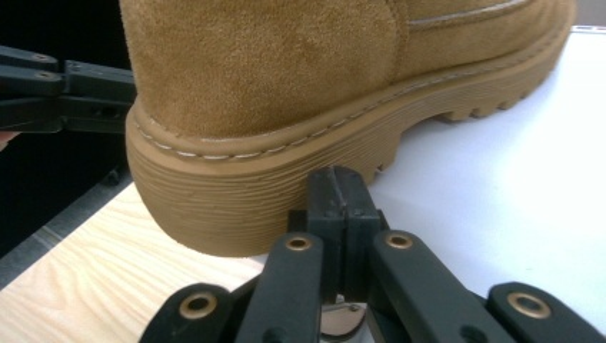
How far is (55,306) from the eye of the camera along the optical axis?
1.006 ft

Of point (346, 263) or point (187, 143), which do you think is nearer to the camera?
point (346, 263)

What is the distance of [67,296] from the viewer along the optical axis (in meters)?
0.31

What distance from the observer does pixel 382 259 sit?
66 mm

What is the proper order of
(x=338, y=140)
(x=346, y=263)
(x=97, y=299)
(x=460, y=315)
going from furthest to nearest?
(x=97, y=299), (x=338, y=140), (x=346, y=263), (x=460, y=315)

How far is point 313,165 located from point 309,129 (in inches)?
0.51

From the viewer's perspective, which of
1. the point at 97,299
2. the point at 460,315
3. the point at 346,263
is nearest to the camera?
the point at 460,315

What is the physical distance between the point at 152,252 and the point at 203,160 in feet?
0.91

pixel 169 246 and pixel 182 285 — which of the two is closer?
pixel 182 285

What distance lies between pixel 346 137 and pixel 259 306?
0.07 metres

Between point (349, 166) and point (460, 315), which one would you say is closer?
point (460, 315)

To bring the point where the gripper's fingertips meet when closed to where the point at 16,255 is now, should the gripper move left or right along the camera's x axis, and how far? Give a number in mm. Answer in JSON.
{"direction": "left", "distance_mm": 795}

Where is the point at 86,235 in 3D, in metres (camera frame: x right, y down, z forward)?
(-0.257, 0.076, 0.367)

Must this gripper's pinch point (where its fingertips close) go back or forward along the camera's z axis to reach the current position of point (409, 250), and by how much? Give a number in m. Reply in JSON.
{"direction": "back", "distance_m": 0.044}

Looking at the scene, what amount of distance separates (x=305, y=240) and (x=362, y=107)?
0.195 ft

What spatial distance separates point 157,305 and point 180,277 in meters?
0.03

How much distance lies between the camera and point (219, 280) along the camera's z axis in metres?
0.31

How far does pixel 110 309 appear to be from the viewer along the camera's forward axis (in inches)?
11.78

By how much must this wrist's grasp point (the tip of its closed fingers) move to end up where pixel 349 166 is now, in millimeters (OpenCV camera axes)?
(10, -9, 11)

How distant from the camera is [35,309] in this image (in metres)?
0.31

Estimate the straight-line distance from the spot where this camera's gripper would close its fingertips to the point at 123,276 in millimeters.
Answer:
306

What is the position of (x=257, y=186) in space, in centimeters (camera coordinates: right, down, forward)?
(-1.4, 0.5, 10.0)

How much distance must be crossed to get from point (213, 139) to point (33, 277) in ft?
1.18

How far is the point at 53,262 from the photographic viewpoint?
0.34 metres

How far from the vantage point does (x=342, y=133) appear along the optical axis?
106mm

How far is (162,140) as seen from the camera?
0.12 meters

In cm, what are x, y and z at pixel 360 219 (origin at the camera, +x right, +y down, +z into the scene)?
(1.4, 1.2, 7.7)
